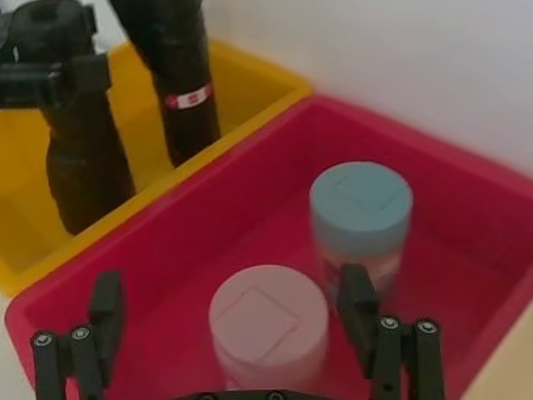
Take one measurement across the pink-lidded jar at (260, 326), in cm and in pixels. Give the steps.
True span ≈ 4.7 cm
Endpoints: (209, 324), (327, 329)
Span in pixels = √((327 − 209)² + (329 − 324)²) = 118 px
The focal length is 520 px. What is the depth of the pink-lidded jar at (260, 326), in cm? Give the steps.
Distance = focal length × true span ÷ span in pixels = 520 × 4.7 ÷ 118 = 20.7 cm
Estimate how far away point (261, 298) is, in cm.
21.9
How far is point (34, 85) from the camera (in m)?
0.257
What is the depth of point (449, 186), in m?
0.292
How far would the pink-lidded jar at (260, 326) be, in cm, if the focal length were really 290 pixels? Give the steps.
Distance = focal length × true span ÷ span in pixels = 290 × 4.7 ÷ 118 = 11.6 cm
